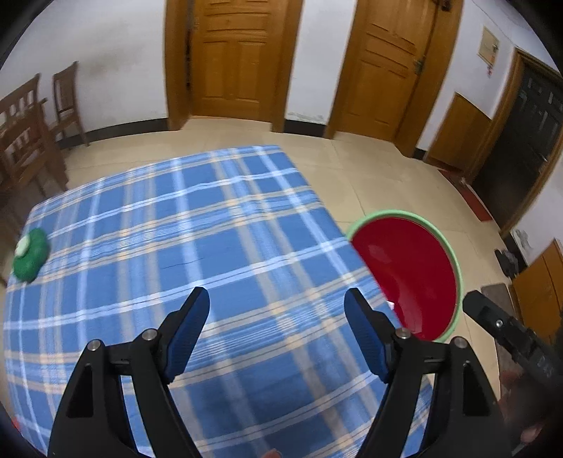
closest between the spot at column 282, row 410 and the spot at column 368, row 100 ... The spot at column 282, row 410.
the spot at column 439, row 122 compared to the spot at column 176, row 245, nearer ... The spot at column 176, row 245.
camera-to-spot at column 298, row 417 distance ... 13.4 cm.
